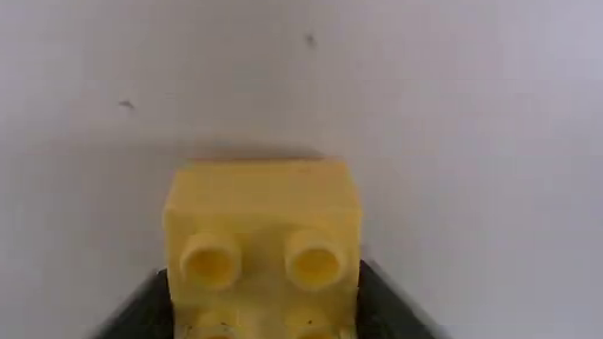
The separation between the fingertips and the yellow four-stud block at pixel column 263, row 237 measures 1.0 in.
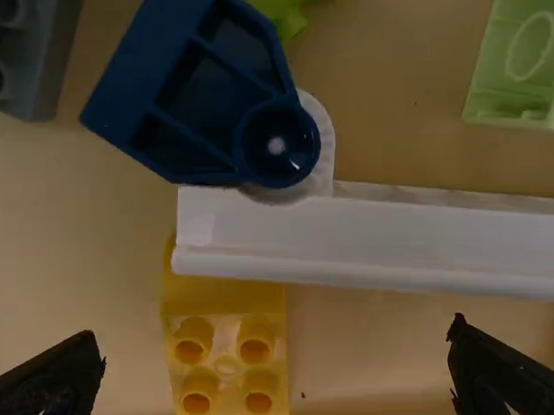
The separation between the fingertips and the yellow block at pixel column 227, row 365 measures 0.5 in.
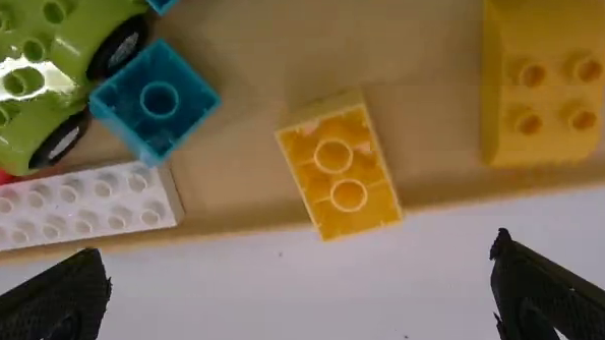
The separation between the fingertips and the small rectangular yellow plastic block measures 1.9 in.
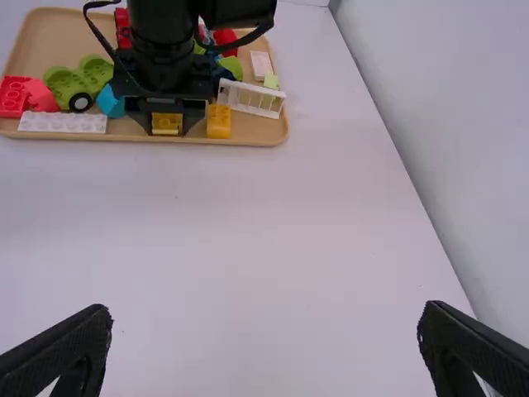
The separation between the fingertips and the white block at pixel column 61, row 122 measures 16.2 in.
